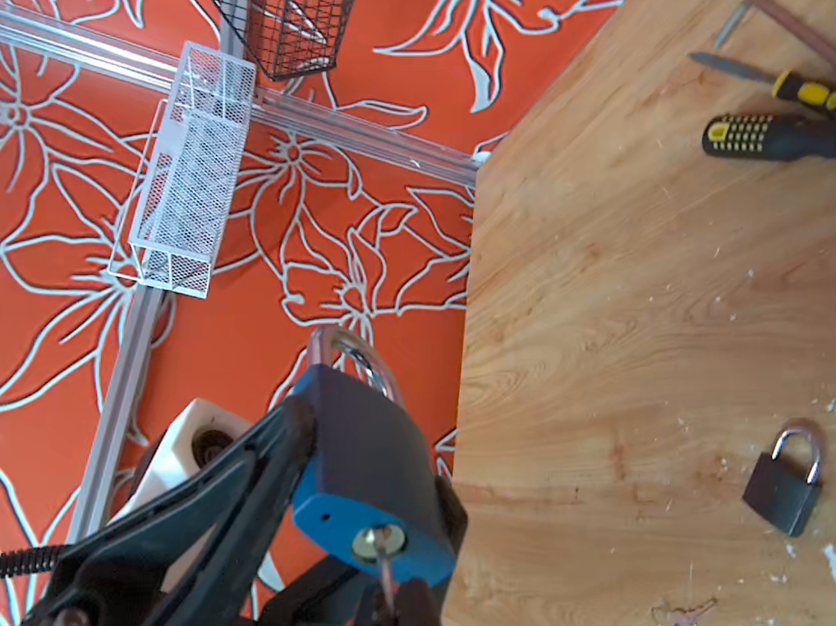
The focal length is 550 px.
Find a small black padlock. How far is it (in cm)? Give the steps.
Position in the image: (783, 492)
Opposite edges: (769, 521), (810, 427)
Apparent span = √((810 − 769)² + (521 − 427)²) = 103 px
Physical span ≈ 5.2 cm
Depth = focal length × physical span / apparent span = 550 × 5.2 / 103 = 27.8 cm
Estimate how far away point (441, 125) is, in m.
0.831
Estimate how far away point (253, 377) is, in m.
0.732
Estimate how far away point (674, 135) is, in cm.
44.8
